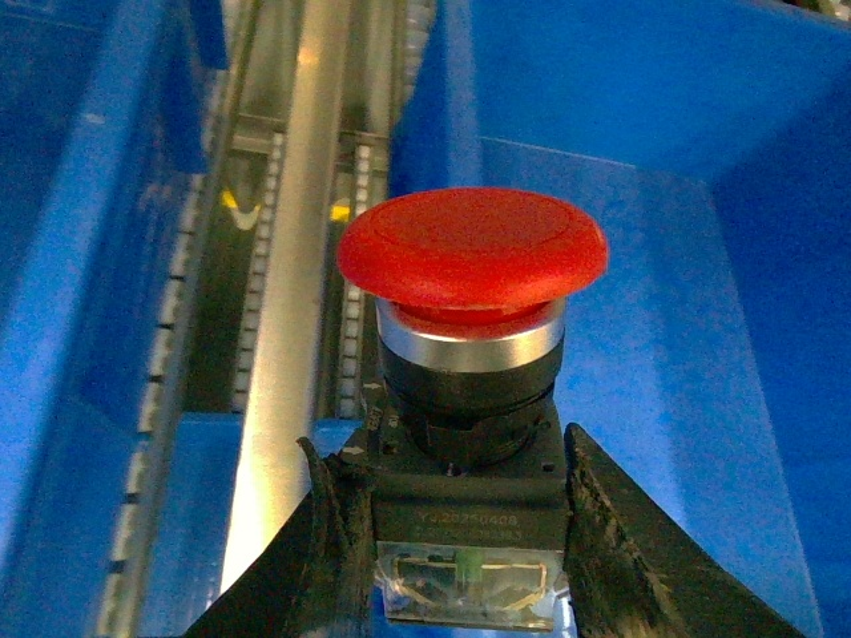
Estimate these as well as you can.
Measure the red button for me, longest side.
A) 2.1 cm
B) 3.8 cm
B
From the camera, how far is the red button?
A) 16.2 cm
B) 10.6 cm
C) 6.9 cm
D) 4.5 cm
C
